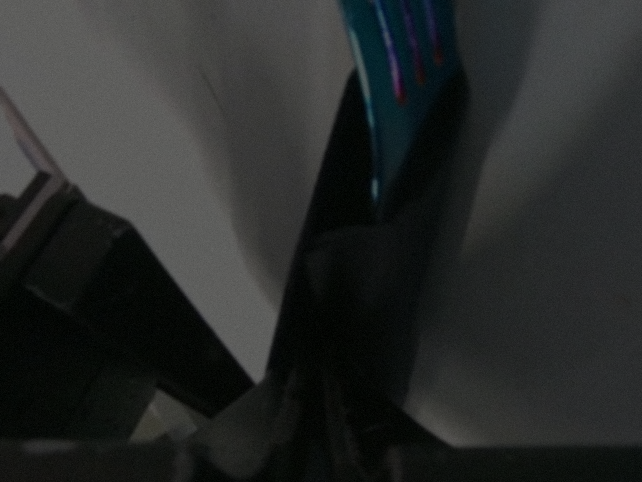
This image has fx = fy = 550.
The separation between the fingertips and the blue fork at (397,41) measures 90 millimeters.
